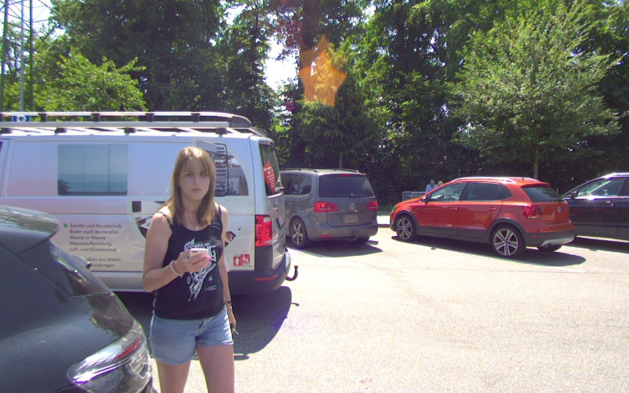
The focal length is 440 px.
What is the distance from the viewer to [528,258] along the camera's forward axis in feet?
27.5

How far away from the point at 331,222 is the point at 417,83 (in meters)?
18.7

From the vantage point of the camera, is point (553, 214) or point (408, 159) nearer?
point (553, 214)

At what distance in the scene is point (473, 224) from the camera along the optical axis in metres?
9.11

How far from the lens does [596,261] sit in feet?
26.6

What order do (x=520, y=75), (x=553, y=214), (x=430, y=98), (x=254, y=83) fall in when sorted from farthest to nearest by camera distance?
(x=430, y=98) → (x=254, y=83) → (x=520, y=75) → (x=553, y=214)

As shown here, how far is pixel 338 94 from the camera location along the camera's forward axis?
18.8 meters

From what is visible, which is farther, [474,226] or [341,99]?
[341,99]

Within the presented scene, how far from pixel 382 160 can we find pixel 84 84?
15.5m

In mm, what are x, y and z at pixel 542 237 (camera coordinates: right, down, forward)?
(4022, 698, 8137)

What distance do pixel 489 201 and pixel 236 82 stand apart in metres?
19.8

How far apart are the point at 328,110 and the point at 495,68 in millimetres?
6764

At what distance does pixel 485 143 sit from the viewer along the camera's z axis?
61.1 ft

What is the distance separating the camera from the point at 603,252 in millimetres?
9132

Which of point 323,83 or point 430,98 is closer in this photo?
point 323,83

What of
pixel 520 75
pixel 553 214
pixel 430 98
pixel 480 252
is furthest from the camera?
pixel 430 98

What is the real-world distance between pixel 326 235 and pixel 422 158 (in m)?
17.3

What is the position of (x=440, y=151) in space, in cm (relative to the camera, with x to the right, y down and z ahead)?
(685, -240, 2458)

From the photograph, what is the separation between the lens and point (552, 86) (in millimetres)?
16207

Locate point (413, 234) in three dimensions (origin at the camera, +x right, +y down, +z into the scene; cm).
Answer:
(225, 82, 1033)

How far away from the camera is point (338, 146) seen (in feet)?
61.9

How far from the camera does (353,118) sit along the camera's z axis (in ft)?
57.9

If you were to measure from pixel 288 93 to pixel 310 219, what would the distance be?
738 inches
